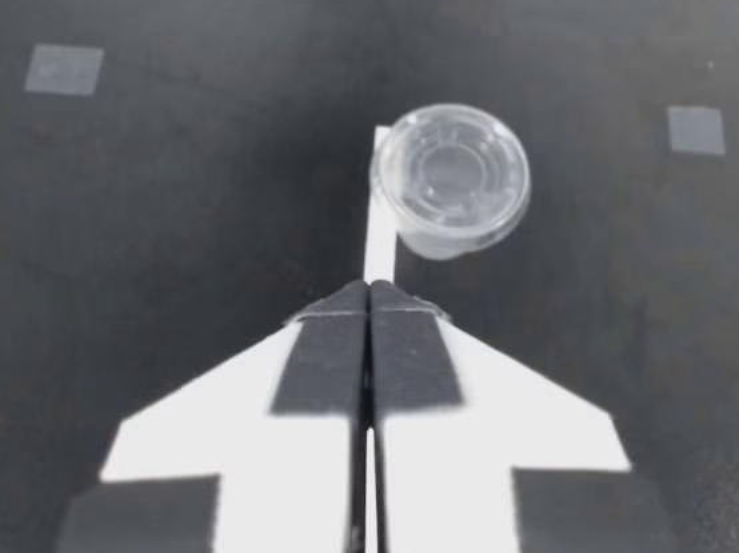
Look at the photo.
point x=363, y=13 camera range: 12 in
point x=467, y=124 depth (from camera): 10 in
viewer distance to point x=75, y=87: 11 in
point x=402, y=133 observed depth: 10 in
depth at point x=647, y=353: 10 in
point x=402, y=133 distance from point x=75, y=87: 5 in
